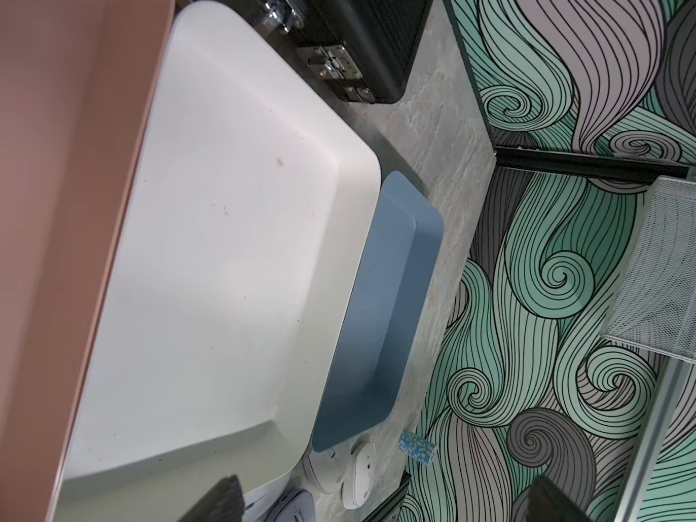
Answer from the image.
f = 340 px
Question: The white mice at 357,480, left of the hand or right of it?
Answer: Left

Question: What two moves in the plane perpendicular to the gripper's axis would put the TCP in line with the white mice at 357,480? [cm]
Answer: Left 3.8 centimetres, down 35.8 centimetres

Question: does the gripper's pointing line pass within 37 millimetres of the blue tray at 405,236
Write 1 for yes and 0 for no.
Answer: 0

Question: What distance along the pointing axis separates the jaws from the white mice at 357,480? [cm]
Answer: 26.5 centimetres

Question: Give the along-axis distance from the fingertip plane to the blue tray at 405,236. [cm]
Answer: 37.9 centimetres

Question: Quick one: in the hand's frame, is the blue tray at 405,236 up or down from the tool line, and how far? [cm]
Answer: Down 5.3 centimetres

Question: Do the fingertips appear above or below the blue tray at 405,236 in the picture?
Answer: Below

